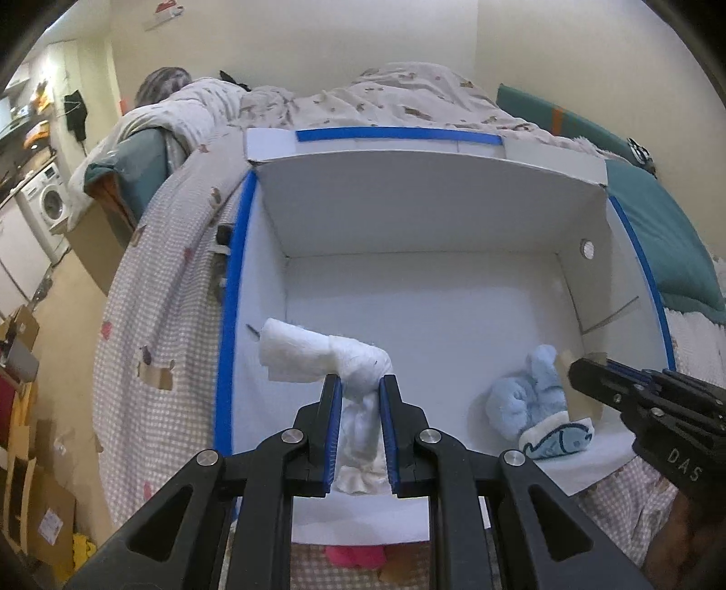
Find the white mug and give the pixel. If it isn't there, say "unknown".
unknown
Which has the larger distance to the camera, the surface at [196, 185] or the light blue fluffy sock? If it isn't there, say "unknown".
the surface at [196, 185]
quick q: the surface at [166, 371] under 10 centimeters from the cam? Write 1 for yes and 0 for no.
0
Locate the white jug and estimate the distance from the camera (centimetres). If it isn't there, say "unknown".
unknown
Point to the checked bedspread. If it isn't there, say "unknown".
[164, 291]
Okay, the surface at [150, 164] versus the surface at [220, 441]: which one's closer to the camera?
the surface at [220, 441]
